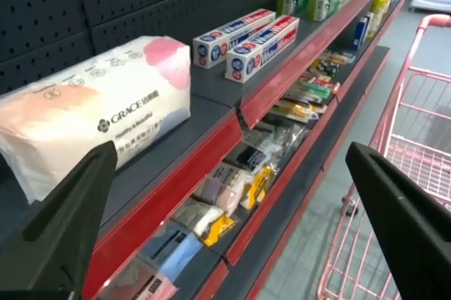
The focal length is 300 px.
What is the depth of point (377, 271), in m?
1.226
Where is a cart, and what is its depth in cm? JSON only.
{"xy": [437, 137], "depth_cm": 183.4}
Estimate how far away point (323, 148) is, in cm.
154.2
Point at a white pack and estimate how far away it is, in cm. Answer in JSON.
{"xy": [116, 99], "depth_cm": 28.3}
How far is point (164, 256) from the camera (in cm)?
68.0
